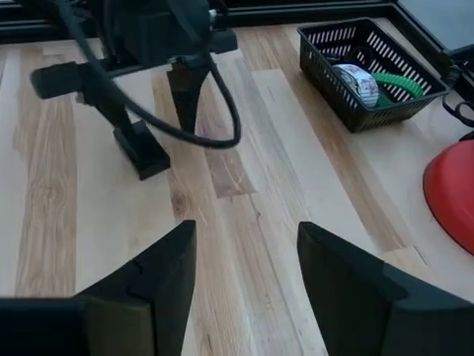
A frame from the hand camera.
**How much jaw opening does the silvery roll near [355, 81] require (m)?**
about 0.025 metres

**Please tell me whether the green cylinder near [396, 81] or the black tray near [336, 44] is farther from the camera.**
the black tray

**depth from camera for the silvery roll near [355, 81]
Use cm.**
about 34.3 centimetres

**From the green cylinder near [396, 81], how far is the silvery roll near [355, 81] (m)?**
about 0.062 metres

